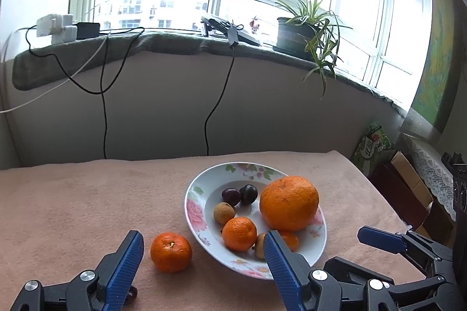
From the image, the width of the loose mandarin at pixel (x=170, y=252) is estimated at 1.6 inches.
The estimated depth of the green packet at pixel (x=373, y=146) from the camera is 25.1 inches.
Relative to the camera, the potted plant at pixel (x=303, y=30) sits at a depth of 16.0 inches.
